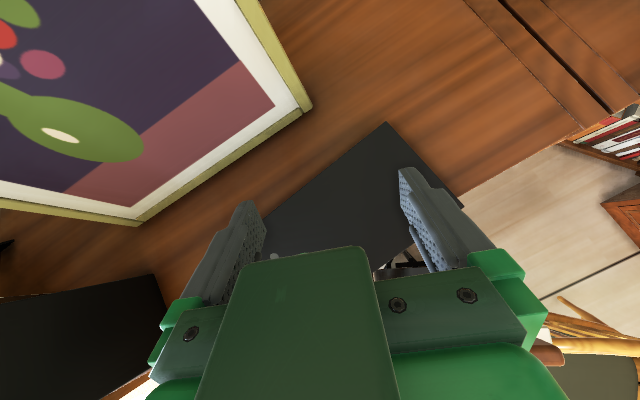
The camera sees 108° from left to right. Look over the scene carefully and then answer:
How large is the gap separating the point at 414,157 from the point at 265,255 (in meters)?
0.146

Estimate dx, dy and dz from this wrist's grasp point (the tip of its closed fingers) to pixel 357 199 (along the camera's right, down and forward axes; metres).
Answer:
(0.025, -0.002, 0.032)

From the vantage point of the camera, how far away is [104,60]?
12.9 cm

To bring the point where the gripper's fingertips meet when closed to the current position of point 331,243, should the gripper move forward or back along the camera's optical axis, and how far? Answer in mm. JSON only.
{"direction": "forward", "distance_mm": 33}

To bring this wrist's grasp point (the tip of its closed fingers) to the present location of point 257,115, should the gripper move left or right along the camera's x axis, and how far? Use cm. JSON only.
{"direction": "left", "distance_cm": 6.0}

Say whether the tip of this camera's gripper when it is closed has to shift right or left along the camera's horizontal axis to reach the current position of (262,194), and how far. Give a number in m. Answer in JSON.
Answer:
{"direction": "left", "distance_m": 0.062}

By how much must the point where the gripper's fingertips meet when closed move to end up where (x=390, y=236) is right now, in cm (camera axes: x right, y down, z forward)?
(4.9, 2.7, 2.3)

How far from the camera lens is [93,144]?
164 millimetres

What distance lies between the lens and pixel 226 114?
7.60 inches

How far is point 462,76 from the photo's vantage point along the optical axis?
20.5 centimetres

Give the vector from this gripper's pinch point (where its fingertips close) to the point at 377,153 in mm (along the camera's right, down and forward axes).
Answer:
(42, -39, 33)

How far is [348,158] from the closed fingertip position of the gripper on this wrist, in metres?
0.056

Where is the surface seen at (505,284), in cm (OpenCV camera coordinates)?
(5.6, 2.6, 7.1)

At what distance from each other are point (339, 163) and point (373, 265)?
86 millimetres

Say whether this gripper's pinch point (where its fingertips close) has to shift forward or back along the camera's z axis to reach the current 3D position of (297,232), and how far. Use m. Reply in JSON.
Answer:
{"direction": "forward", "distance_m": 0.040}

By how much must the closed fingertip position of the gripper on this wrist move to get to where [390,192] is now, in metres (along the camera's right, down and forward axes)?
(0.051, -0.007, 0.027)

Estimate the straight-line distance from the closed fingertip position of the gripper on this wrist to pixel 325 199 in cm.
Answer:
3.8

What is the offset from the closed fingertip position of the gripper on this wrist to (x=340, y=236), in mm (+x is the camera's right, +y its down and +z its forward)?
(12, 28, 32)

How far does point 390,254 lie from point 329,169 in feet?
0.274

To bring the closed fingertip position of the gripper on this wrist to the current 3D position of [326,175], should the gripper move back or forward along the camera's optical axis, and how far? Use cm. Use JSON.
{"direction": "forward", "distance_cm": 4.0}
